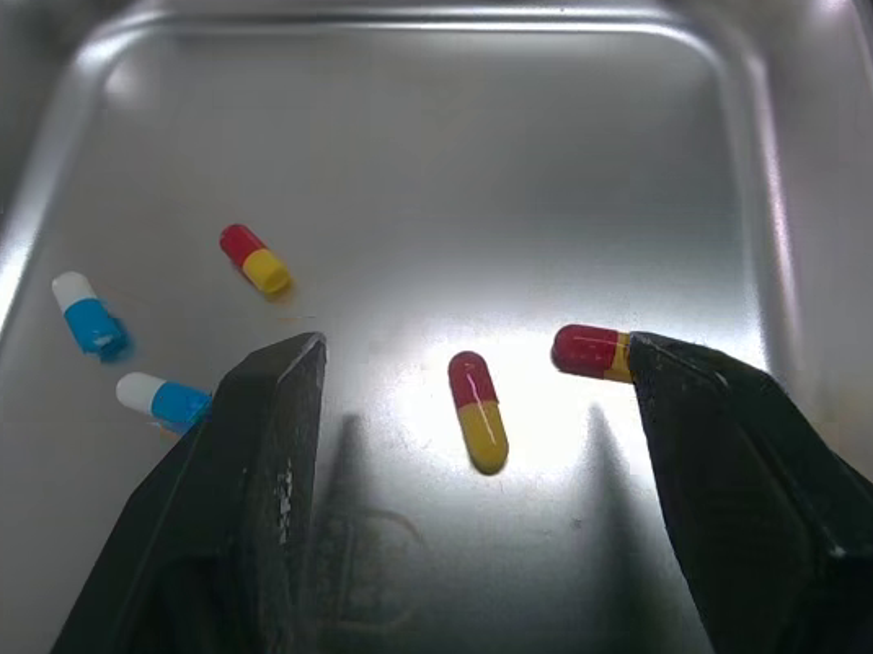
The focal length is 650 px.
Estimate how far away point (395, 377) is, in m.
0.125
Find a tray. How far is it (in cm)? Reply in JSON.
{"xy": [503, 121], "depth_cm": 14.9}
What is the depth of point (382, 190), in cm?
14.3
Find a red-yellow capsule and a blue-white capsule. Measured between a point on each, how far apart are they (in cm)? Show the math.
Red-yellow capsule: at (474, 393), depth ≈ 11.9 cm
Blue-white capsule: at (97, 331), depth ≈ 12.6 cm
Gap across the image ≈ 7.4 cm
Depth gap = 12.6 - 11.9 = 0.7 cm
Total distance = sqrt(gap across the image^2 + depth gap^2) = sqrt(7.4^2 + 0.7^2) = 7.4 cm
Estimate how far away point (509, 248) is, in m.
0.135
